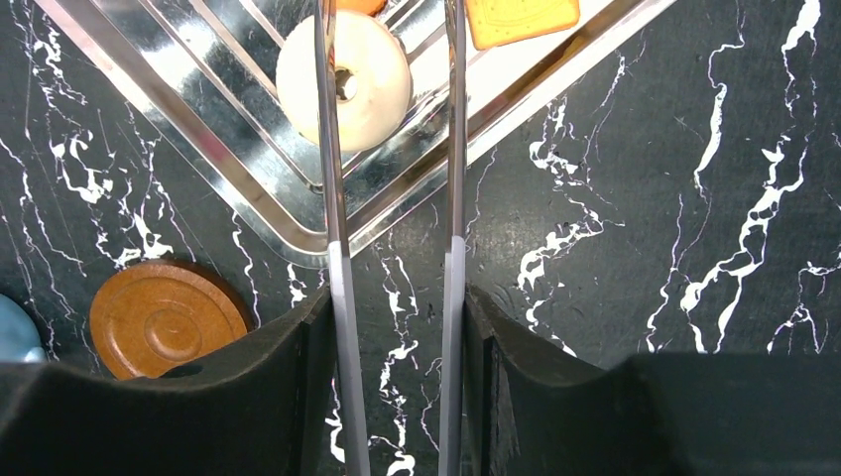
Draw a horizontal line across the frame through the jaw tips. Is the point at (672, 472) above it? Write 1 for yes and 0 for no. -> 0
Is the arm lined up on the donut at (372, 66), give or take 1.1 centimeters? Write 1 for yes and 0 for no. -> 0
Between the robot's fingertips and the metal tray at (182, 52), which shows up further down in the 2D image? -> the robot's fingertips
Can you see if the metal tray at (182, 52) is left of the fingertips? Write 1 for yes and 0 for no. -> 1
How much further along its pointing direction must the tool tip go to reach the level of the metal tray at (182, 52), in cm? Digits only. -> 15.8
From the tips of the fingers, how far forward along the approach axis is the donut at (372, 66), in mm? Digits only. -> 119
